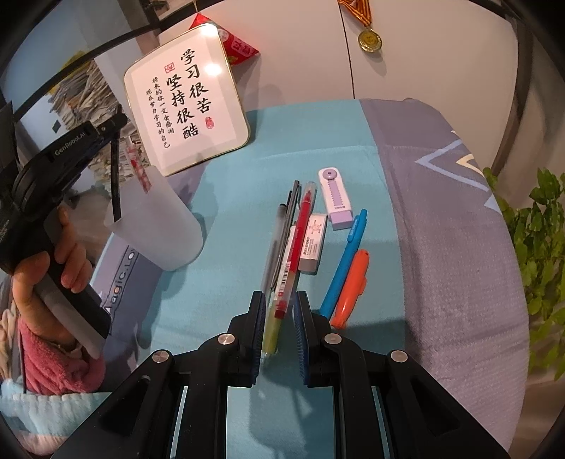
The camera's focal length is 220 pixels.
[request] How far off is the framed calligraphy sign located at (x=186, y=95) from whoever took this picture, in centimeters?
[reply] 26.6 centimeters
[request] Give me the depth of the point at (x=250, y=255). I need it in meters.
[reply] 0.209 meters
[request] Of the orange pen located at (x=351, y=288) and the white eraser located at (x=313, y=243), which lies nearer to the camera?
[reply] The orange pen
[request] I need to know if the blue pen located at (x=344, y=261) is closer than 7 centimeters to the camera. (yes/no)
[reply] No
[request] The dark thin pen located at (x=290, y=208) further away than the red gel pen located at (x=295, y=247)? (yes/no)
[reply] Yes
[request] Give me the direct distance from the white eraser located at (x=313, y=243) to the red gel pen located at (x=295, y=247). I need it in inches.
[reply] 0.6 inches
